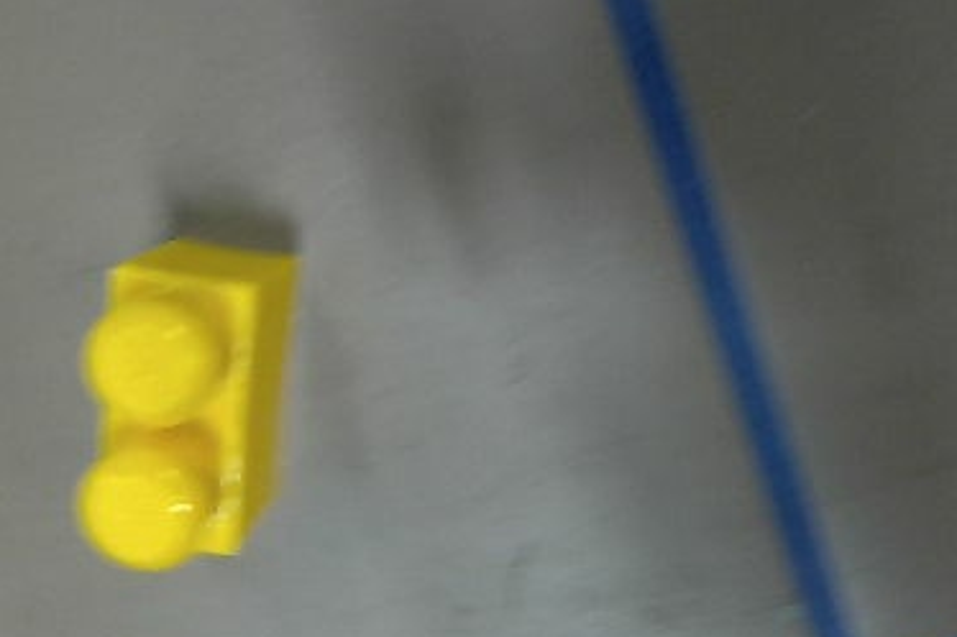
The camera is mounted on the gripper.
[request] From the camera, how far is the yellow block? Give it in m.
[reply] 0.238 metres or so.
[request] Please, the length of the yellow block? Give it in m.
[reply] About 0.073 metres.
